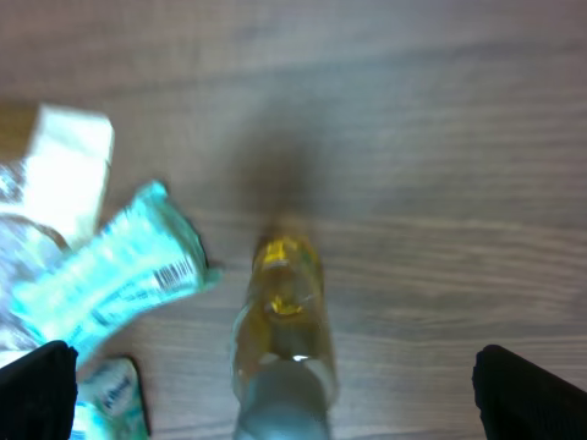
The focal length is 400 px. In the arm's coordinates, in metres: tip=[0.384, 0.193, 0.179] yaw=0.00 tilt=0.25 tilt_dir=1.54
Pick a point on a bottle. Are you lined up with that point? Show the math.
Bottle: pixel (285, 330)
Spot straight below the gripper: (284, 221)
Gap right in the image ≈ 0.001 m
Gap up in the image ≈ -0.021 m
Image right, in the arm's axes = (cos(yaw), sin(yaw)) = (cos(0.00), sin(0.00)) = (1.000, 0.000)
Image up, in the arm's axes = (-sin(yaw), cos(yaw)) = (0.000, 1.000)
Move = gap right * image right + gap up * image up = 0.001 * (1.000, 0.000) + (-0.021) * (0.000, 1.000) = (0.001, -0.021) m
Target = tip + move = (0.384, 0.193) + (0.001, -0.021) = (0.385, 0.172) m
Distance to move = sqrt(0.001^2 + (-0.021)^2) = 0.021 m
Lined up (within 0.02 m)? 0.021 >= 0.02, so no
